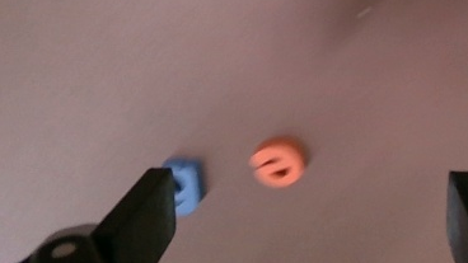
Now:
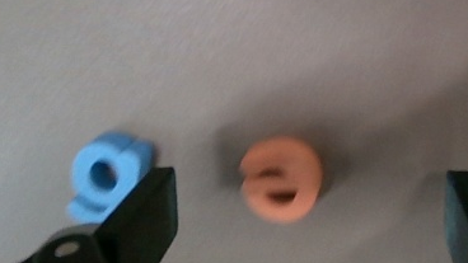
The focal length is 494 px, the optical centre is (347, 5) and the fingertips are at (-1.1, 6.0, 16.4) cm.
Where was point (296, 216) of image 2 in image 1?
[292, 181]
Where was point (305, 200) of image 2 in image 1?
[296, 172]
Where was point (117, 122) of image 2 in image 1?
[175, 148]
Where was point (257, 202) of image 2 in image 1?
[265, 178]
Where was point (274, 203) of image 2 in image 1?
[276, 177]
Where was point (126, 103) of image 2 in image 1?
[179, 133]
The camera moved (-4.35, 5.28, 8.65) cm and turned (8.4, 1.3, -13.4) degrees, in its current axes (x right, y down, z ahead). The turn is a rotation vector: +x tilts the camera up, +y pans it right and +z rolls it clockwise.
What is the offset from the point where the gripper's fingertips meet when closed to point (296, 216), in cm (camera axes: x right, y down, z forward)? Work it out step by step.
Match in image 1: (292, 181)
Lens distortion: small
Without the rotation = (292, 181) rotated by (-8.4, -1.3, 13.4) degrees = (226, 247)
Shift in x = 226 - 296 = -70 px
Pixels from centre = 226 - 347 = -121 px
Depth = (focal length · move right - pixels from centre · move ahead) / shift = (494 · (-4.35) - (-121) · 8.65) / (-70) = (-2148.9 - (-1046.65)) / (-70) = -1102.25 / (-70) = 15.7 cm
Right of the camera = (x - centre x) · depth / focal length = (296 - 347) · 15.7 / 494 = -1.6 cm
Down from the camera = (y - centre y) · depth / focal length = (216 - 5) · 15.7 / 494 = 6.7 cm
Offset = (right, down, depth) - fingertips = (-1.6, 6.7, 15.7) - (-1.1, 6.0, 16.4) = (-0.5, 0.7, -0.7) cm
If I closed now, would that point be between the fingertips? yes
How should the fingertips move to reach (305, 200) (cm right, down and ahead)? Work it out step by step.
Match in image 1: (296, 172)
Lens distortion: small
Without the rotation = (296, 172) rotated by (-8.4, -1.3, 13.4) degrees = (233, 238)
Shift in x = 233 - 305 = -72 px
Pixels from centre = 233 - 347 = -114 px
Depth = (focal length · move right - pixels from centre · move ahead) / shift = (494 · (-4.35) - (-114) · 8.65) / (-72) = (-2148.9 - (-986.1)) / (-72) = -1162.8 / (-72) = 16.1 cm
Right of the camera = (x - centre x) · depth / focal length = (305 - 347) · 16.1 / 494 = -1.4 cm
Down from the camera = (y - centre y) · depth / focal length = (200 - 5) · 16.1 / 494 = 6.4 cm
Offset = (right, down, depth) - fingertips = (-1.4, 6.4, 16.1) - (-1.1, 6.0, 16.4) = (-0.3, 0.4, -0.3) cm
If I closed now, would that point be between the fingertips? yes
